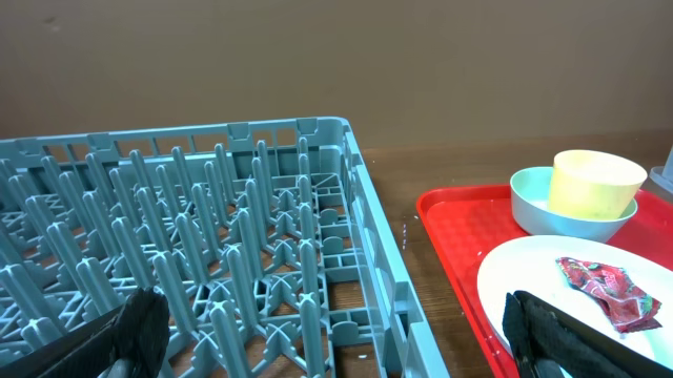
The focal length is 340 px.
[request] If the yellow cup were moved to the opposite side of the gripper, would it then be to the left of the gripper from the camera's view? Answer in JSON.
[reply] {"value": "yes"}
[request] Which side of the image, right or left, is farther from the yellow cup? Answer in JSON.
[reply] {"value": "left"}
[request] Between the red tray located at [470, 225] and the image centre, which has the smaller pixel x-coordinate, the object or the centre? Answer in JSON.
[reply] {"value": "the centre"}
